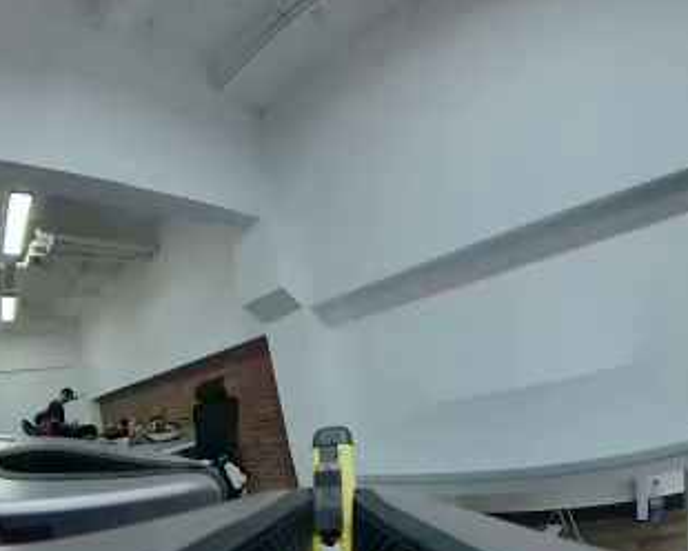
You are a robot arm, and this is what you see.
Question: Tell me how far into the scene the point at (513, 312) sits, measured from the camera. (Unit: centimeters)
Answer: 155.3 cm.

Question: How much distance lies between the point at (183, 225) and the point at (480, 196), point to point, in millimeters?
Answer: 2881 mm.

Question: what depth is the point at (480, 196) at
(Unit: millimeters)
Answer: 1563 mm.

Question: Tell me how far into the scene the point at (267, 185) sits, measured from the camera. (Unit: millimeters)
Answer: 2381 mm.

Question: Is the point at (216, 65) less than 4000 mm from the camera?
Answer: Yes.

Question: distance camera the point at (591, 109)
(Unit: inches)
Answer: 50.4 in.

